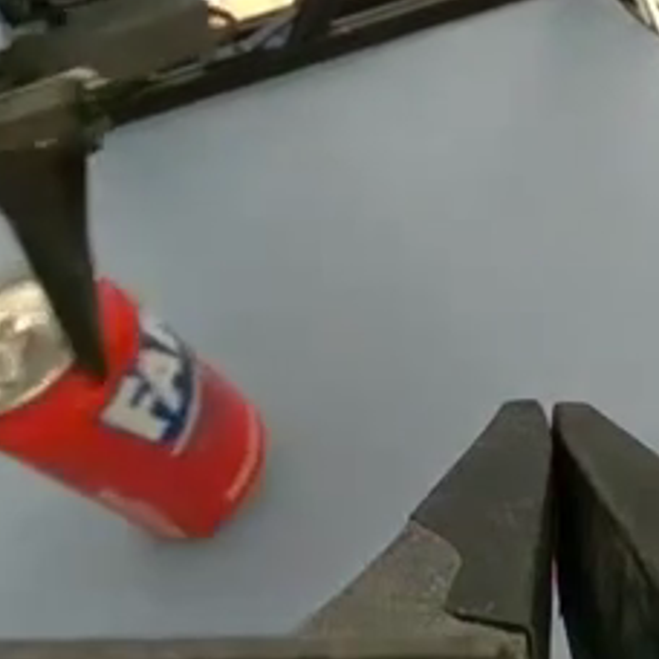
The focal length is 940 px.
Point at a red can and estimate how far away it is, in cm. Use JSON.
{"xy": [145, 437], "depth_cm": 31.5}
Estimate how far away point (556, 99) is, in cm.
60.5
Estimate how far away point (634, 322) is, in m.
0.445
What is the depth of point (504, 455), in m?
0.089
